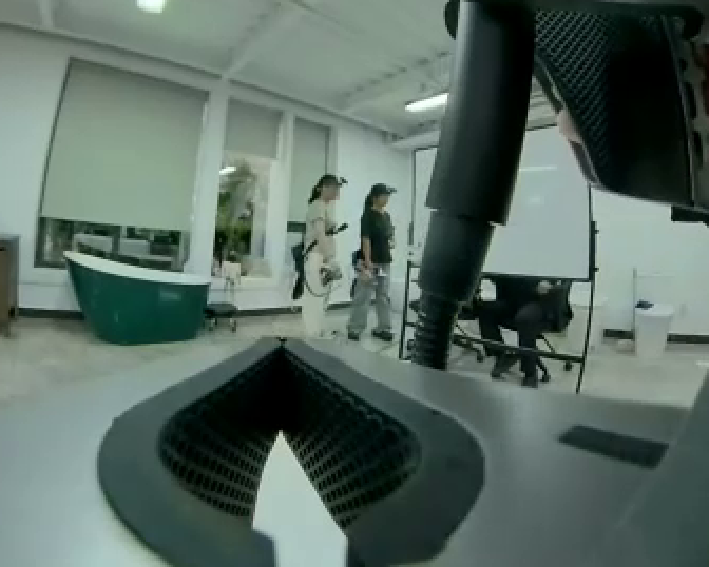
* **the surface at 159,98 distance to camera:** 2.4 m.
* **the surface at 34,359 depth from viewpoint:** 1.5 m.
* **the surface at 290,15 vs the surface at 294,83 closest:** The surface at 290,15.
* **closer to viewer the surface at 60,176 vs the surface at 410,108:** The surface at 60,176.
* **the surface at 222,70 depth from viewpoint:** 2.5 m.
